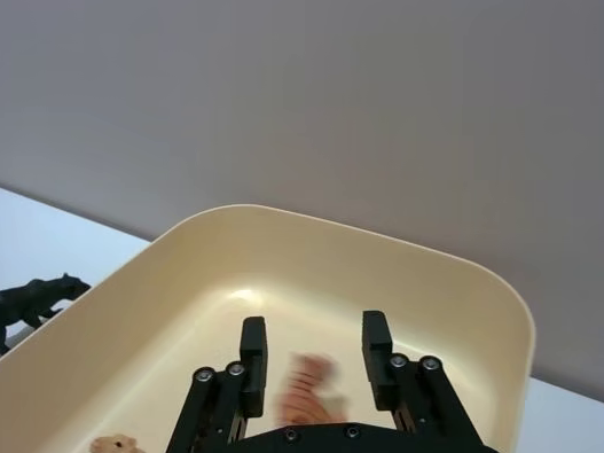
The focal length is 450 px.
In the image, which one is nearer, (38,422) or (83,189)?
(38,422)

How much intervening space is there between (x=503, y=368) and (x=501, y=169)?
0.12 m

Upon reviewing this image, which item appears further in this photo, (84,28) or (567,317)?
(84,28)

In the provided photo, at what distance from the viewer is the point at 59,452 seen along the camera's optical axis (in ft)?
0.92

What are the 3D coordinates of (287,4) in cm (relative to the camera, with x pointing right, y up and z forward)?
(-0.8, 12.7, 25.9)

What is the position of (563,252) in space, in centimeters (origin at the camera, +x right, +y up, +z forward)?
(14.8, -1.5, 25.2)

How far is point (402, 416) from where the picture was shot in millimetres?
139

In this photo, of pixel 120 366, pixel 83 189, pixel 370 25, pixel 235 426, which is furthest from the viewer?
pixel 83 189

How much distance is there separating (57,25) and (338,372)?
1.141 feet

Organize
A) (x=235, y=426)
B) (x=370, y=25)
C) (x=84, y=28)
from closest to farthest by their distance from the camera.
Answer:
(x=235, y=426) → (x=370, y=25) → (x=84, y=28)

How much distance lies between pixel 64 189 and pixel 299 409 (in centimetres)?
37.1

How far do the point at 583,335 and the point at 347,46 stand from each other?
0.23m

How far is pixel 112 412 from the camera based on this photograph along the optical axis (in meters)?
0.30

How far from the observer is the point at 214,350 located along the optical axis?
0.34 meters

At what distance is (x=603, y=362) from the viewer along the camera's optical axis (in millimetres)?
276

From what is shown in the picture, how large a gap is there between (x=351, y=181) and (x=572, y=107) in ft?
0.44

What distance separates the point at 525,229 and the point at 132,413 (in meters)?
0.28

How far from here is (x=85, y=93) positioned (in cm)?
39.7

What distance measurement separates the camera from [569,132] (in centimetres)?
21.8

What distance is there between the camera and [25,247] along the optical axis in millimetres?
463

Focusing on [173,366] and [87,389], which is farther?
[173,366]

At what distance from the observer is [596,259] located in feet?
0.80

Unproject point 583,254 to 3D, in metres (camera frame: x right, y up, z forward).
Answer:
(0.157, -0.015, 0.246)
